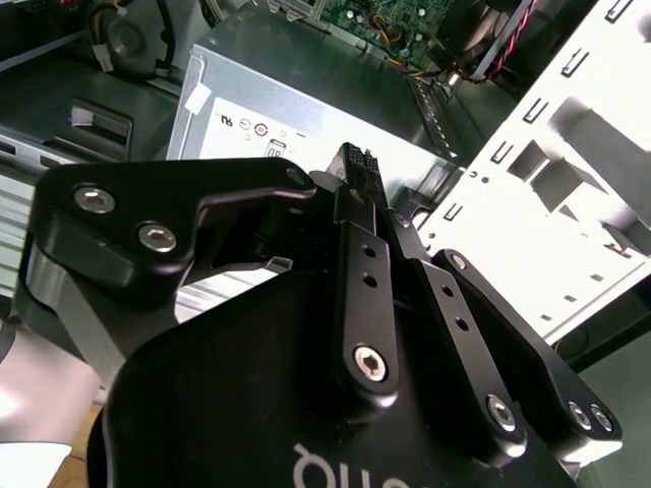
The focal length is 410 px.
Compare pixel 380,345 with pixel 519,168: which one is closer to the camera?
Checking pixel 380,345 against pixel 519,168, the one with less depth is pixel 380,345.
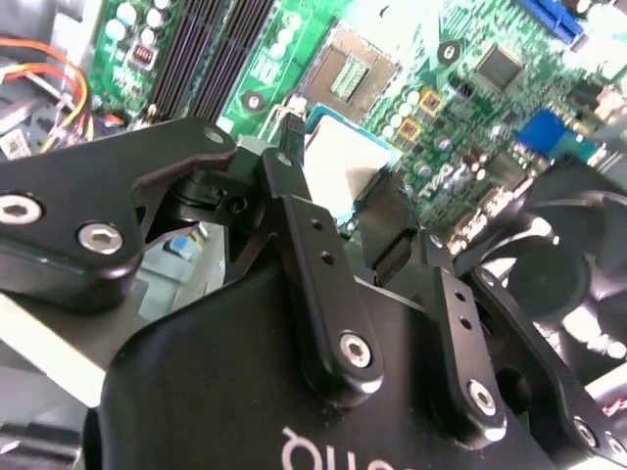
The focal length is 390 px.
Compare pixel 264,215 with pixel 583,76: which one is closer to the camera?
Checking pixel 264,215 against pixel 583,76, the one with less depth is pixel 264,215.
